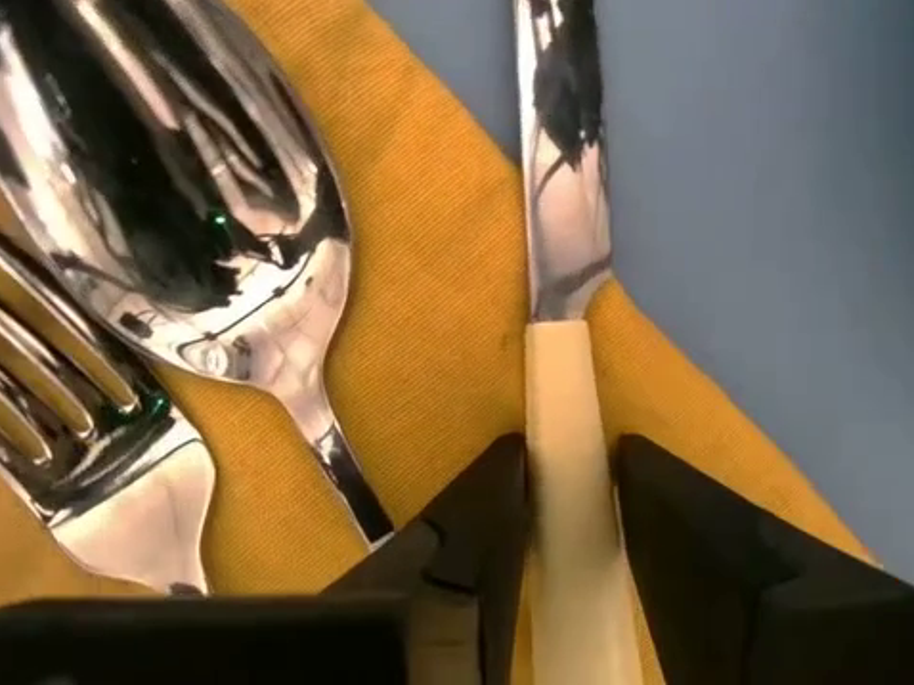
(1) The spoon located at (x=176, y=169) vs. the knife located at (x=563, y=265) — which is nearer the gripper?
Solution: the knife
(2) how much to nudge the hand left or right for the fork located at (x=31, y=410)
Solution: left: 3.0 inches
(3) What's the z-distance of the fork located at (x=31, y=410) from the camera?
Solution: 3.4 inches
